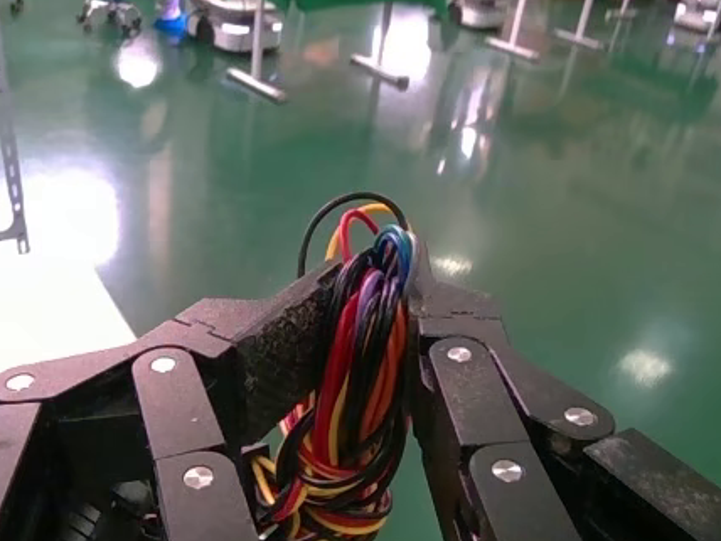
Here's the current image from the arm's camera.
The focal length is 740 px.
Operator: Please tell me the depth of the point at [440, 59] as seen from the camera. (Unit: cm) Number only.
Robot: 471.0
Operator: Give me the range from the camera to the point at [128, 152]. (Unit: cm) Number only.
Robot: 301.9
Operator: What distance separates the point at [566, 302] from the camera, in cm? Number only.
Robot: 253.6
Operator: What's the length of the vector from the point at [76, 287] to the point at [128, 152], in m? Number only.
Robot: 2.151
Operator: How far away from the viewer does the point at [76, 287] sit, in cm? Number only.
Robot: 101.1
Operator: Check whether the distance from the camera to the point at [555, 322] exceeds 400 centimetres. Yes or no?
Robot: No.
